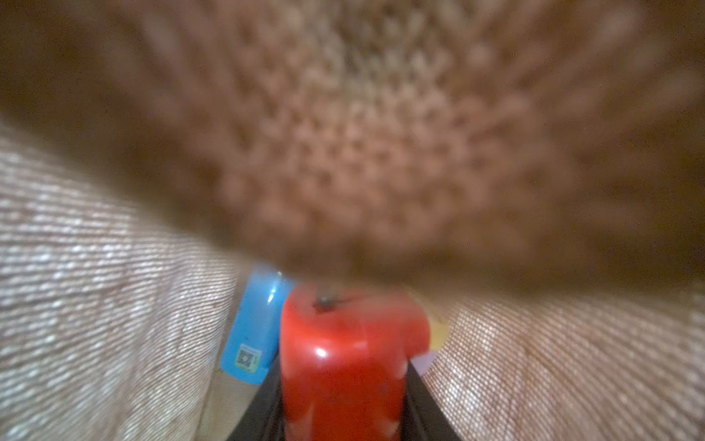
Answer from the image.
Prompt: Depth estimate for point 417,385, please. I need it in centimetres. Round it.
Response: 8 cm.

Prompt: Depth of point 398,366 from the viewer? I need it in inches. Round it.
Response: 3 in.

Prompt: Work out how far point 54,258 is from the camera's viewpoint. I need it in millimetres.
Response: 70 mm.

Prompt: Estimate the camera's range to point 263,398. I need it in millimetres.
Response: 74 mm.

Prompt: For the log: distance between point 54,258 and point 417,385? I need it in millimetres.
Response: 112 mm.

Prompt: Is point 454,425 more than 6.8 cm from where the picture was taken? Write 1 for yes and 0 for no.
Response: 1

